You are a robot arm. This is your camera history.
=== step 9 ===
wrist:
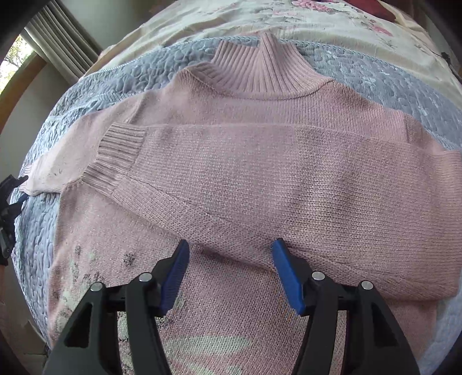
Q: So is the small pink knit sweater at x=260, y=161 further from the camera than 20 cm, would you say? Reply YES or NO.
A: NO
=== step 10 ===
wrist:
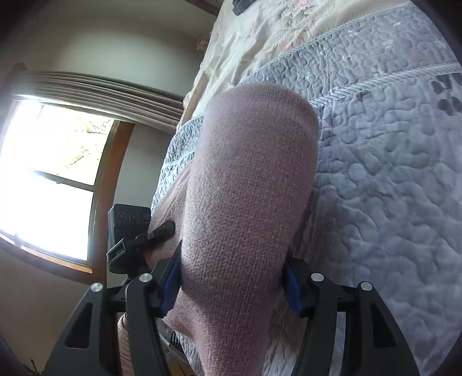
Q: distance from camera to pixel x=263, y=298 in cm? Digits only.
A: 8.8
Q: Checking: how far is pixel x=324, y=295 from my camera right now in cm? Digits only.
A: 6.2
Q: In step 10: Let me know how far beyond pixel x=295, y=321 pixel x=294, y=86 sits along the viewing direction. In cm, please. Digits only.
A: 11.2
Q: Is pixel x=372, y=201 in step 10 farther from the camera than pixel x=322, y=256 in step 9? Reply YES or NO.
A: YES
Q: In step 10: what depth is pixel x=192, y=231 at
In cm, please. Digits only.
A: 9.9
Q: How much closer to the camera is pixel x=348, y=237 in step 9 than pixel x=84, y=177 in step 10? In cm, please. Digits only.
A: 102.1
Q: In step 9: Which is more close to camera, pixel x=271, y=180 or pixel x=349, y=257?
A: pixel x=349, y=257
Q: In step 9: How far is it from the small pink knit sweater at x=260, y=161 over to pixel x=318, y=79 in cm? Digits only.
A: 12.7
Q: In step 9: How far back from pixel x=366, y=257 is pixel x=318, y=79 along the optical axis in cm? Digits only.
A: 5.7
